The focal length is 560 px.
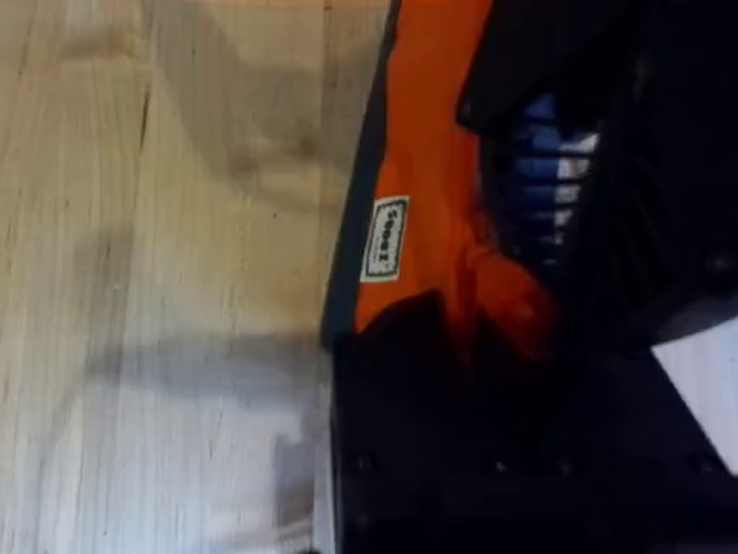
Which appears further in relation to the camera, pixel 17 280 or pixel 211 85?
pixel 211 85

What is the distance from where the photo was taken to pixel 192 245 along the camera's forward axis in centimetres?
27.1

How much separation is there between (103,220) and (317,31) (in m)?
0.151

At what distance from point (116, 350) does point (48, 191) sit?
88 millimetres

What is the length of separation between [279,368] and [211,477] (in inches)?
2.28

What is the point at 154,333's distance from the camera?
0.259m

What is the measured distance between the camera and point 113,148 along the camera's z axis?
0.276m

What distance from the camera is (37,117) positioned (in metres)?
0.275

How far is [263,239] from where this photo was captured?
276 mm

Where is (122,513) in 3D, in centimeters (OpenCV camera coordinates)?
(-11.1, 10.6, 24.2)

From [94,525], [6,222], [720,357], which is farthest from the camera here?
[720,357]

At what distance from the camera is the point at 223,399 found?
257mm

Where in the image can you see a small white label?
[388,240]

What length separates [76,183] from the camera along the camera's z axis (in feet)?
0.885

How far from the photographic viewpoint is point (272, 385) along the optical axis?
0.857 feet

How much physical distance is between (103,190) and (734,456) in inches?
13.05

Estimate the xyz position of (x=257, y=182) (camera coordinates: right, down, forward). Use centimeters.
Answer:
(-5.7, -4.8, 28.1)

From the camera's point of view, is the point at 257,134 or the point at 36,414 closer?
the point at 36,414
